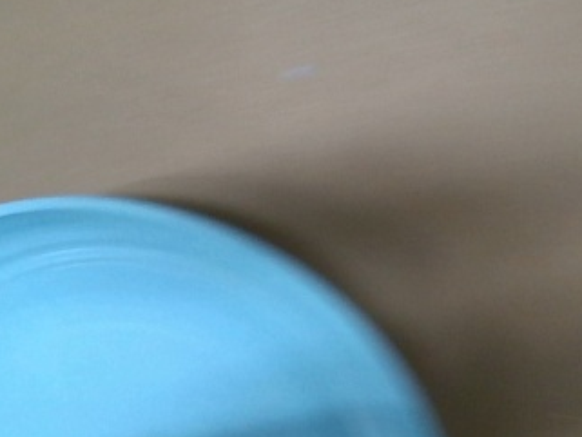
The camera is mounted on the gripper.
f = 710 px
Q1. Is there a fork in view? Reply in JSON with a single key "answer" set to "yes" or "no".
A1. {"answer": "no"}

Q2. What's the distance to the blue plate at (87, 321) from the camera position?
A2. 207 millimetres.

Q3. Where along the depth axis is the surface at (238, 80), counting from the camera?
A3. 202 millimetres.

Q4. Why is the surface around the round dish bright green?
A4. The surface isn't green; it is brown or tan.

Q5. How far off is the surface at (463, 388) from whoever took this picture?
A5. 205 millimetres.

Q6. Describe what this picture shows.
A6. A blurry close-up shows part of a round light blue plate or shallow dish on a plain brown surface, with a shadow beside it.

